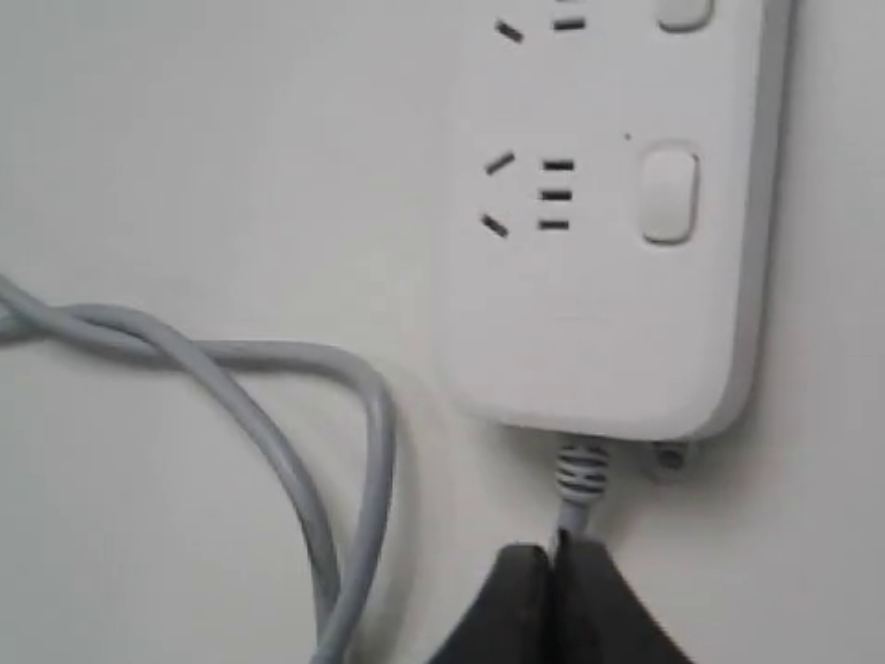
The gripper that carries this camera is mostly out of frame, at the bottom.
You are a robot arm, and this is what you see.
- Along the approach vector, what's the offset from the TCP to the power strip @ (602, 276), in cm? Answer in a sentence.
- Along the tool axis, the power strip @ (602, 276) sits beyond the tool tip by 8.4 centimetres.
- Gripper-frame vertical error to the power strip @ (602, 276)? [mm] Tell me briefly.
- You'd move 30 millimetres up.
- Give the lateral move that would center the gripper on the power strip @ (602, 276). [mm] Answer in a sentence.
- The side offset from the fingertips to the power strip @ (602, 276) works out to 10 millimetres to the right.
